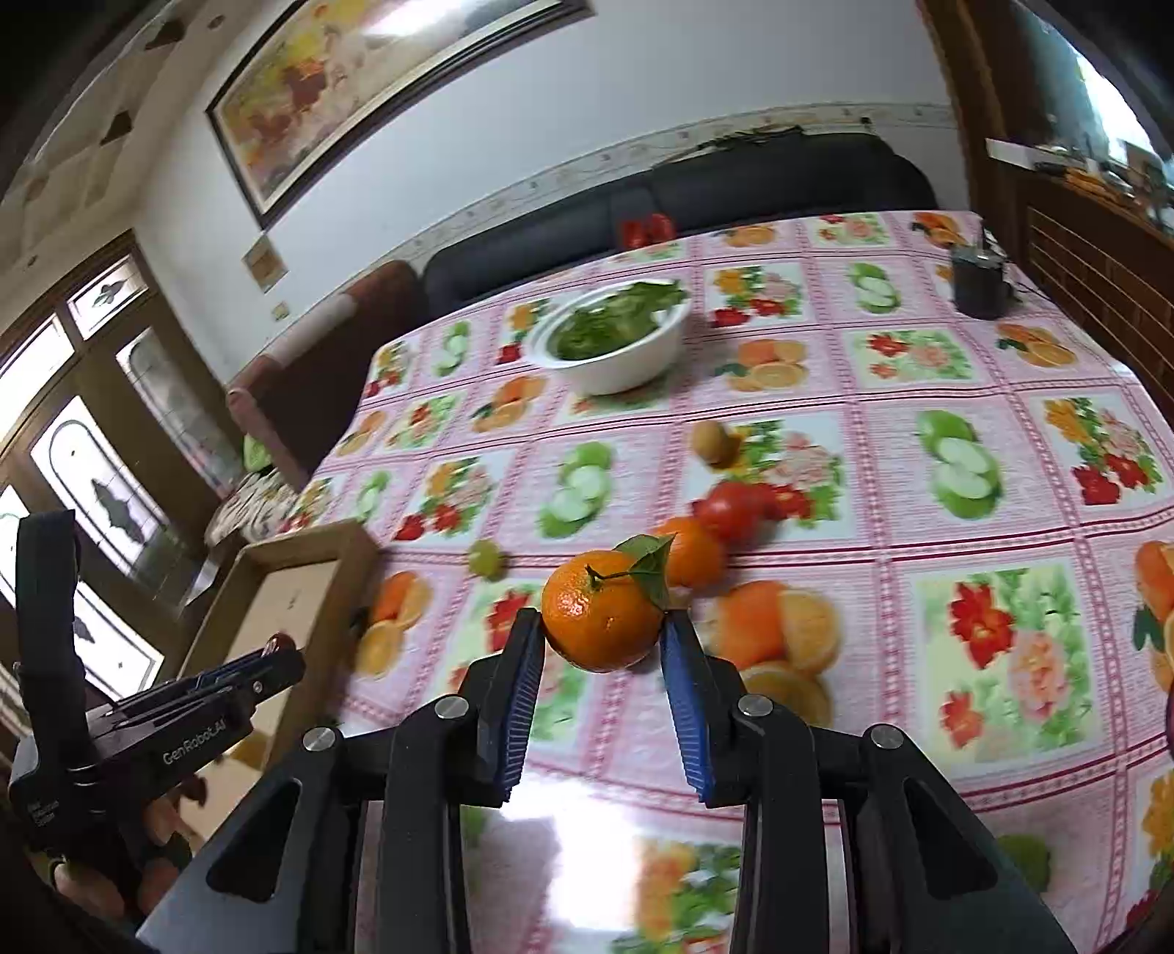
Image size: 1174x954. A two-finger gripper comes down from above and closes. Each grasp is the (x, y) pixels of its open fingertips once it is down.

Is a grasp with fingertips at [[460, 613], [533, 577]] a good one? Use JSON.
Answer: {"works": false, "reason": "misses"}

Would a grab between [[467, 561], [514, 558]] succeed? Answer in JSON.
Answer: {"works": true}

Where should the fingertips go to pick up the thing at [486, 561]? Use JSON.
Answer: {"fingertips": [[463, 586], [513, 542]]}

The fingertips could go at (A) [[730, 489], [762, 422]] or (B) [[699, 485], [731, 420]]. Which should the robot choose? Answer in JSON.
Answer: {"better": "B", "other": "misses"}

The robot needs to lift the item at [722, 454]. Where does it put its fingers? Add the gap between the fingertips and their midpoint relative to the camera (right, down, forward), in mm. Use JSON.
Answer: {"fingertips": [[679, 459], [751, 441]], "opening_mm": 47, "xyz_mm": [72, -34, 275]}

